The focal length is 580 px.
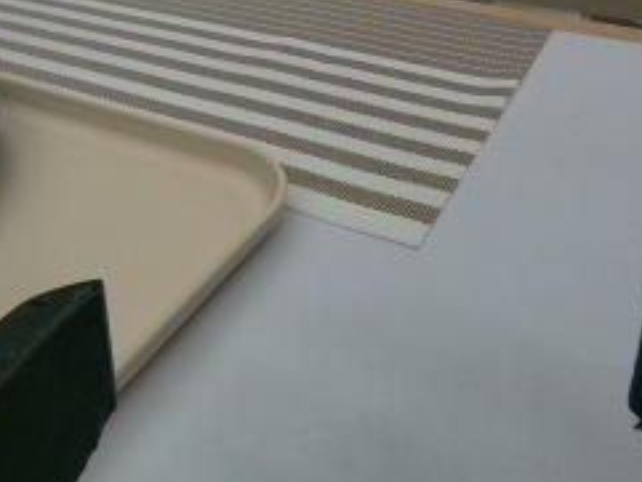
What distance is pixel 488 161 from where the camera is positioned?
25.0 centimetres

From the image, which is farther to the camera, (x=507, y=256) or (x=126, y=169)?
(x=126, y=169)

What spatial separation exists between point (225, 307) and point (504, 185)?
126mm

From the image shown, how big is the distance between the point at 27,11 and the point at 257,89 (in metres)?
0.200

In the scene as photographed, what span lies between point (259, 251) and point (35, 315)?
12.7cm

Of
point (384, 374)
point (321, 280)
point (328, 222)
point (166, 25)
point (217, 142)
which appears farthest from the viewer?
point (166, 25)

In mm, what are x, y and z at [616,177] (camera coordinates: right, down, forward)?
(123, -26, 241)

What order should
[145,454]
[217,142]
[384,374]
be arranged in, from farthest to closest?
[217,142]
[384,374]
[145,454]

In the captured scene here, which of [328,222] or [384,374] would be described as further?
[328,222]

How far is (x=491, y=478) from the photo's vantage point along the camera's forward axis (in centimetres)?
13.8

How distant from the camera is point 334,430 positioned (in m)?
0.148

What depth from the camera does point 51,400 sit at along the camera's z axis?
73 millimetres

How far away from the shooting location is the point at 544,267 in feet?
0.649

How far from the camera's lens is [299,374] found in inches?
6.39

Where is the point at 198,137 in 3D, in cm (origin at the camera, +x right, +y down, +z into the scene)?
(-5.1, -4.3, 24.1)

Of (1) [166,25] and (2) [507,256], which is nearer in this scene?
(2) [507,256]

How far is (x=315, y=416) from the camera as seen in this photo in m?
0.151

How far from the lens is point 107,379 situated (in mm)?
89

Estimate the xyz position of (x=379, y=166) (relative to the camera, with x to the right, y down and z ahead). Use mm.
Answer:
(25, -31, 245)

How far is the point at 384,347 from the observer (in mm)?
170

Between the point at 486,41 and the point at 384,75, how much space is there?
8.2 cm

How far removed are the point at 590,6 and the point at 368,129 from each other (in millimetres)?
1267

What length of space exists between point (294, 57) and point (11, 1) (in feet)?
0.735
